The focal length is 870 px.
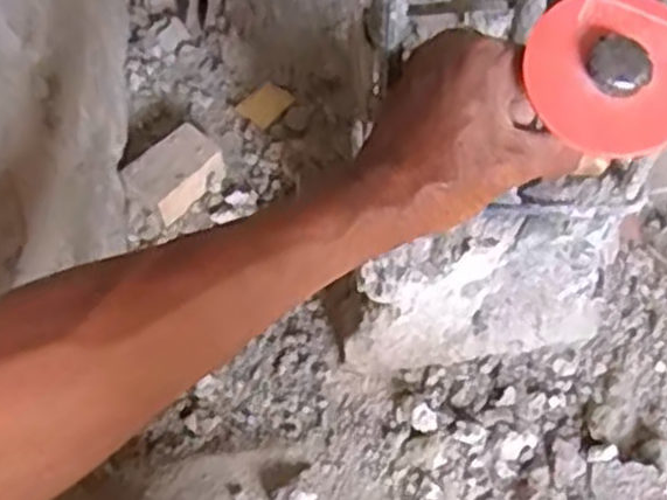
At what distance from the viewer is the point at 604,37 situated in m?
0.375

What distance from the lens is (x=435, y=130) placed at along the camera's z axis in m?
0.385

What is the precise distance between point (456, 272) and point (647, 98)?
217 millimetres

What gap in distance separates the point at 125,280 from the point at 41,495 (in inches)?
3.33

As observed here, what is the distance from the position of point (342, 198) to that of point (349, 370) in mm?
324

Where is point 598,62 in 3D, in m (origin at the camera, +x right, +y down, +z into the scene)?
(0.115, -0.081, 0.373)

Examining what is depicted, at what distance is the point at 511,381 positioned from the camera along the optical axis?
673 mm

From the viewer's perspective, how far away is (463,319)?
24.91 inches

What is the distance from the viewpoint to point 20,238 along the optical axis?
45.8 cm

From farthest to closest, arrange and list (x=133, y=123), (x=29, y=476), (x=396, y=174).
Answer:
(x=133, y=123) > (x=396, y=174) > (x=29, y=476)

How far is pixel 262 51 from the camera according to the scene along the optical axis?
0.874m

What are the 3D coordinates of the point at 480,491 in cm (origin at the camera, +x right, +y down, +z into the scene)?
(10.9, 17.9, 64.3)

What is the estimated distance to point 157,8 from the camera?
2.951 feet

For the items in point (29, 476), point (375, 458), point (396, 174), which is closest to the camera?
point (29, 476)

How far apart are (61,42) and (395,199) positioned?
28.5 cm

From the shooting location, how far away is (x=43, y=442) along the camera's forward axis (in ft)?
1.035

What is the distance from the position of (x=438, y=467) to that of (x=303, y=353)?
140 mm

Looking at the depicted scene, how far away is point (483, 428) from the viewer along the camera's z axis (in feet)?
2.168

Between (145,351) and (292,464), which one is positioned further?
(292,464)

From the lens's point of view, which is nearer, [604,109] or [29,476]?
[29,476]

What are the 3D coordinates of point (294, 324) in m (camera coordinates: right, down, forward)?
(-0.031, 0.060, 0.709)

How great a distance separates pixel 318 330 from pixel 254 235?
0.337 meters

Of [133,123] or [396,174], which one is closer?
[396,174]
